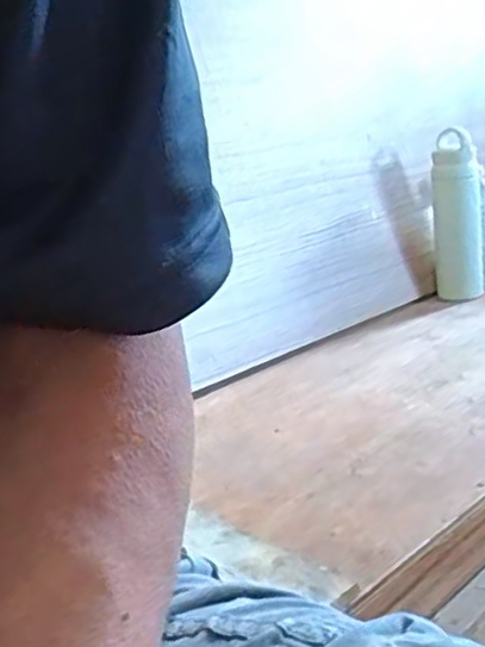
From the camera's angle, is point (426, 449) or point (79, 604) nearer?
point (79, 604)

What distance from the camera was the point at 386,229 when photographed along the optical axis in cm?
111.4

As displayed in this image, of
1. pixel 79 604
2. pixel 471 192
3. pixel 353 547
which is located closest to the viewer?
pixel 79 604

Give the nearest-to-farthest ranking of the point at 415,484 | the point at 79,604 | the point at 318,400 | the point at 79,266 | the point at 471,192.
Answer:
the point at 79,604 < the point at 79,266 < the point at 415,484 < the point at 318,400 < the point at 471,192

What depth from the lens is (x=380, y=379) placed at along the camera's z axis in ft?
2.75

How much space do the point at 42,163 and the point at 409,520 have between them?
1.387 feet

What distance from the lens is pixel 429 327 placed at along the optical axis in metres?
1.00

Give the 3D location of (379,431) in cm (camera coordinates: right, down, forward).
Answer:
(12.9, 10.2, 70.0)

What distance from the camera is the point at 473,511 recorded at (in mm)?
569

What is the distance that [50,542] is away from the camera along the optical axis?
8.43 inches

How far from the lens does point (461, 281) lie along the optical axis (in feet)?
3.76

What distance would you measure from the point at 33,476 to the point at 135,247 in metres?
0.07

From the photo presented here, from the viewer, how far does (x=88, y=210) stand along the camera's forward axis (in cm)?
22.2

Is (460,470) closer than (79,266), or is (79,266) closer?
(79,266)

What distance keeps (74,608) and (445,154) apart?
1004mm

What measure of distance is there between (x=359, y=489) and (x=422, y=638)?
373 mm

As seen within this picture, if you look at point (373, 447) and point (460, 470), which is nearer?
point (460, 470)

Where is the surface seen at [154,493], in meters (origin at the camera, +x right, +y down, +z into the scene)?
(-0.027, 0.052, 0.229)

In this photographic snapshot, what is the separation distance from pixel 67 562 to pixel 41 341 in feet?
0.23

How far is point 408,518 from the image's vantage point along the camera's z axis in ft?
1.80

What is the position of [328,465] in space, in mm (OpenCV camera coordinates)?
(75, 124, 650)

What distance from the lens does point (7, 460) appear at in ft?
0.75

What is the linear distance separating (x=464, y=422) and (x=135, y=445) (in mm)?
524
